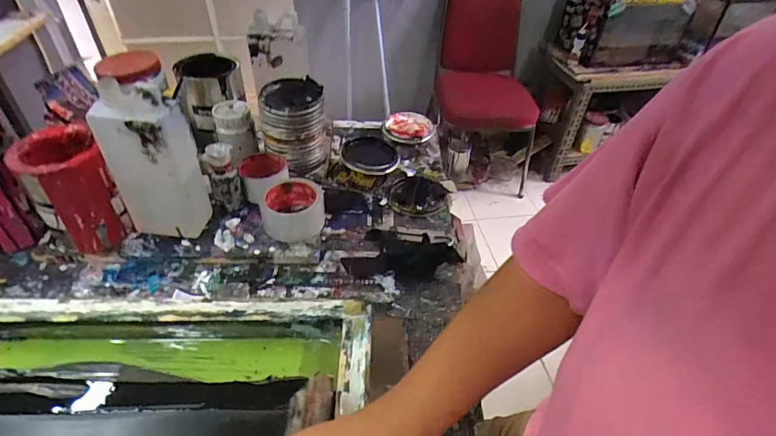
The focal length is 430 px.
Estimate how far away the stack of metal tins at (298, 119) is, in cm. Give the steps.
Edges: (298, 77), (298, 176)
Physical size ≈ 16.8 cm
Apparent size = 176 − 77 = 99 px
Distance from the camera = focal length × physical size / apparent size = 430 × 16.8 / 99 = 73.0 cm
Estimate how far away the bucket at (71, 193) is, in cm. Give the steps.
Edges: (39, 130), (101, 254)
Physical size ≈ 19.1 cm
Apparent size = √((101 − 39)² + (254 − 130)²) = 139 px
Distance from the camera = focal length × physical size / apparent size = 430 × 19.1 / 139 = 59.1 cm
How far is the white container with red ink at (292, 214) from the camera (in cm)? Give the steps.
Edges: (259, 210), (324, 210)
Physical size ≈ 10.1 cm
Apparent size = 324 − 259 = 65 px
Distance from the camera = focal length × physical size / apparent size = 430 × 10.1 / 65 = 66.8 cm
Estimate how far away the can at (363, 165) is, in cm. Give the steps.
Edges: (339, 160), (400, 160)
Physical size ≈ 10.8 cm
Apparent size = 400 − 339 = 61 px
Distance from the camera = focal length × physical size / apparent size = 430 × 10.8 / 61 = 76.1 cm
